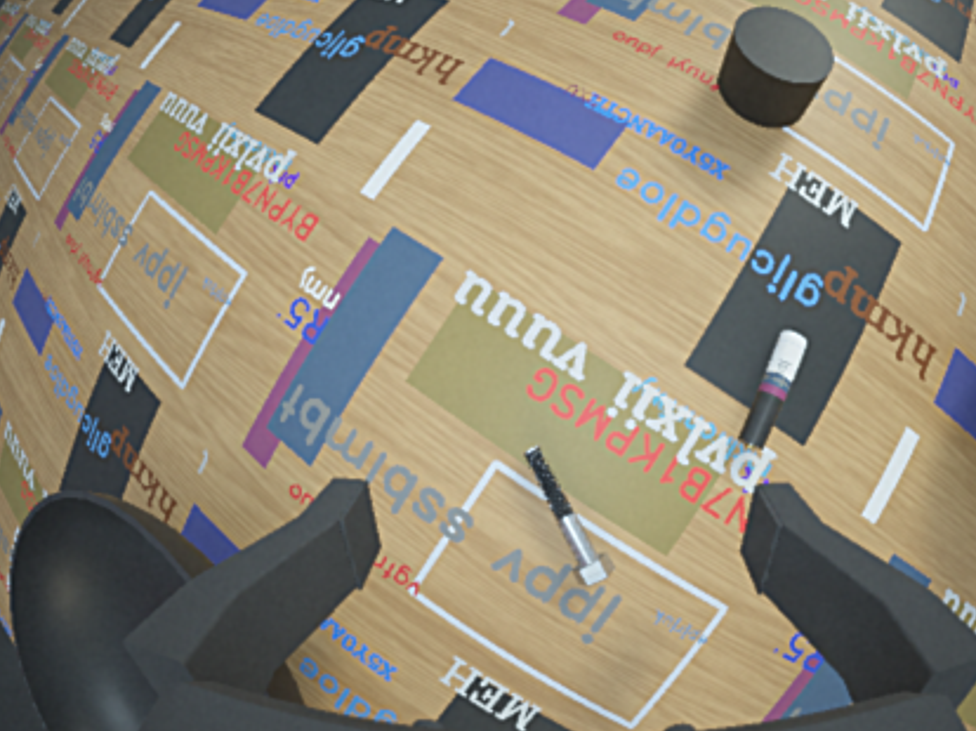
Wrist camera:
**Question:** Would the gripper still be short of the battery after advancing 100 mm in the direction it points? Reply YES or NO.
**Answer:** NO.

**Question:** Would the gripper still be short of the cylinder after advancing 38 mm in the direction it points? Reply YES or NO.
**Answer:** YES.

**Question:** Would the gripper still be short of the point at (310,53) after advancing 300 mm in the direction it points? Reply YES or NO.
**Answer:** NO.

